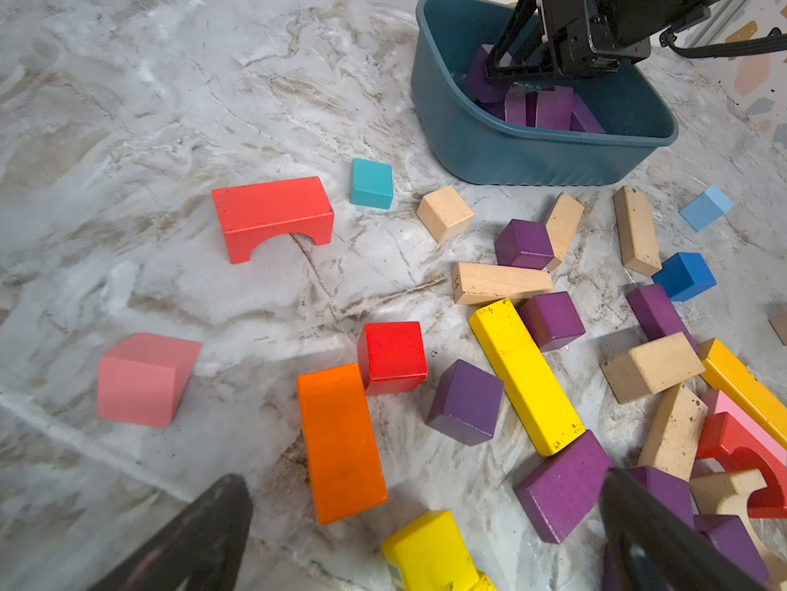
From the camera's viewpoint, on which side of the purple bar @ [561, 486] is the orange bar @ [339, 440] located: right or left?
left
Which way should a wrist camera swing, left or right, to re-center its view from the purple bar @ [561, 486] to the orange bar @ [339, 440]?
left
